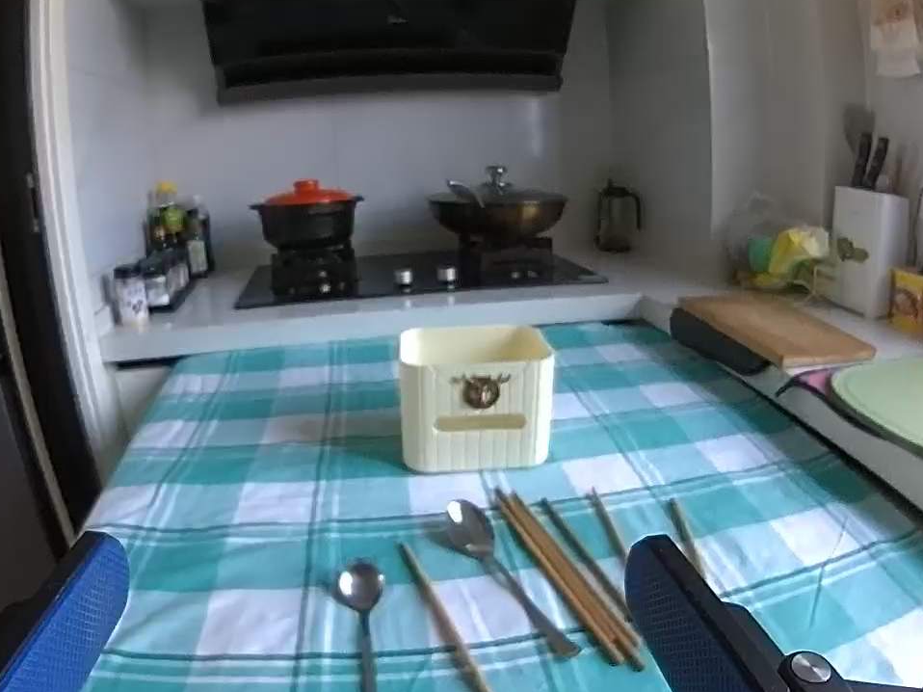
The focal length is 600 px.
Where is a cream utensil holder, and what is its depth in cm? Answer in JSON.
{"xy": [476, 389], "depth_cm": 59.4}
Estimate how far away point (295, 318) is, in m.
1.037
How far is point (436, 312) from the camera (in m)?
1.045
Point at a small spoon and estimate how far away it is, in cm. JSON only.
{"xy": [358, 585], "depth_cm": 45.1}
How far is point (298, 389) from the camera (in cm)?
87.1
